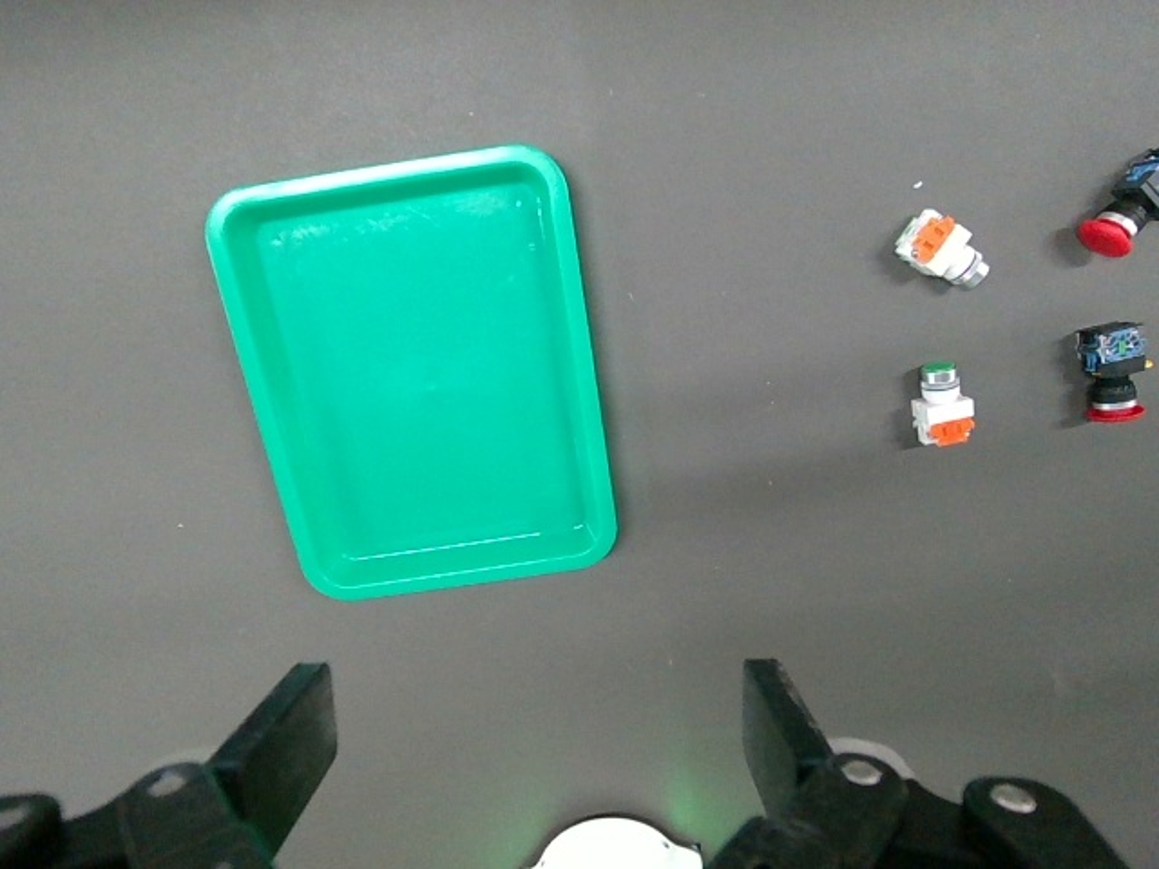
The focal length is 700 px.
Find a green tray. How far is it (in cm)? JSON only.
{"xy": [404, 297], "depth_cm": 54.3}
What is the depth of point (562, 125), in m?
0.51
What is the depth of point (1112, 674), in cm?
65.9
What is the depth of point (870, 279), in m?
0.55
